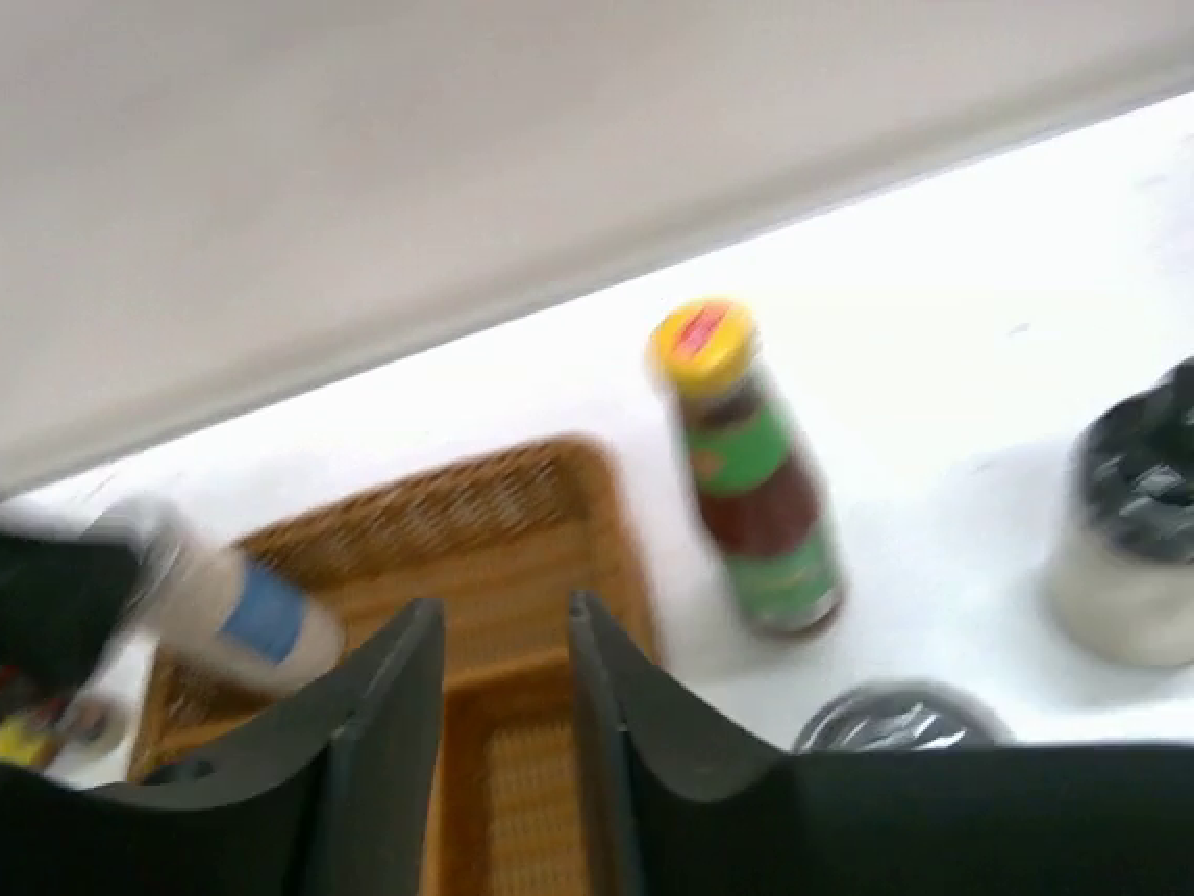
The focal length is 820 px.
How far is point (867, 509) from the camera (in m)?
0.414
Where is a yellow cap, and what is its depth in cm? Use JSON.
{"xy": [705, 342], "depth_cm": 26.2}
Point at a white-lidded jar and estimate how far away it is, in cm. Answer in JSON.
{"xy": [228, 613], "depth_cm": 41.3}
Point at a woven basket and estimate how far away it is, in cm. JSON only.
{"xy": [496, 534], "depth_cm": 48.2}
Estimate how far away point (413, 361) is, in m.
0.632
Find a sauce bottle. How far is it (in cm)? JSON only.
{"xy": [761, 503], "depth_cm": 30.5}
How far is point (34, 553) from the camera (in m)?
0.288
